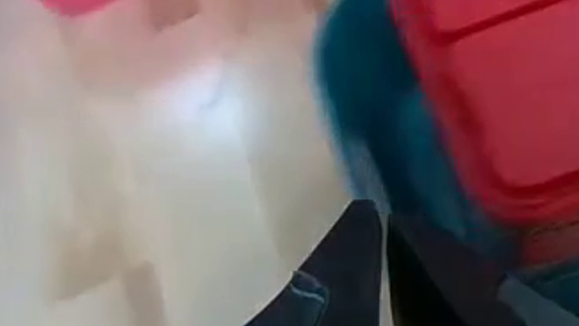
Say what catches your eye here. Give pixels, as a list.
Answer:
- small teal tray (358, 118)

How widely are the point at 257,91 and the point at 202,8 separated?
0.053 m

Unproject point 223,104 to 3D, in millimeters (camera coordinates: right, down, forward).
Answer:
(-25, -23, 228)

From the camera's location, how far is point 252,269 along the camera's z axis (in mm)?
198

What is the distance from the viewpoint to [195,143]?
0.736ft

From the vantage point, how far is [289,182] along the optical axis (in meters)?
0.206

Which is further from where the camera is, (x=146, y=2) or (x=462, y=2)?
(x=146, y=2)

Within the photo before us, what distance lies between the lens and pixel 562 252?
0.129 m

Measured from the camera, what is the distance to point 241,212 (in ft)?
0.681

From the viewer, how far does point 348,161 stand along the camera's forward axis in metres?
0.139

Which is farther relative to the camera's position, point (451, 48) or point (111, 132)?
point (111, 132)

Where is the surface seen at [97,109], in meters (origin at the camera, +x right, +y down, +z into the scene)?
(-0.079, -0.022, 0.245)

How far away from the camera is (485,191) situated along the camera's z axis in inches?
3.99

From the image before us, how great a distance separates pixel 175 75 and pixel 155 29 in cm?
2.8

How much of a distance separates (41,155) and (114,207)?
4.5 centimetres

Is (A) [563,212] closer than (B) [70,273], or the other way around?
(A) [563,212]

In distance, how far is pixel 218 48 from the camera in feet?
0.785
